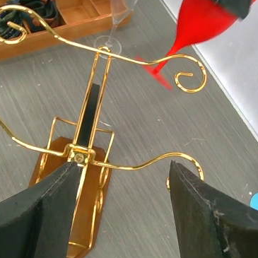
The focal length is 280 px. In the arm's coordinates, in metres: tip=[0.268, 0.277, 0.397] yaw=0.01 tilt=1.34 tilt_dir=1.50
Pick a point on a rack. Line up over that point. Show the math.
Rack: pixel (88, 125)
Spot straight below the gripper: (60, 237)
Error right in the image ≈ -0.006 m (measured parallel to the ground, though from here the point appears right of the landing spot)
Error up in the image ≈ 0.071 m
Image right, in the arm's axes = (cos(yaw), sin(yaw)) = (cos(0.01), sin(0.01)) = (1.000, 0.010)
Image up, in the arm's axes = (-sin(yaw), cos(yaw)) = (-0.010, 1.000)
Move = error right × image right + error up × image up = -0.006 × (1.000, 0.010) + 0.071 × (-0.010, 1.000) = (-0.007, 0.071) m
New position = tip + move = (0.268, 0.277) + (-0.007, 0.071) = (0.261, 0.348) m
Distance to move = √((-0.007)² + 0.071²) = 0.071 m
Lined up before moving (within 0.02 m)? 0.071 ≥ 0.02, so no
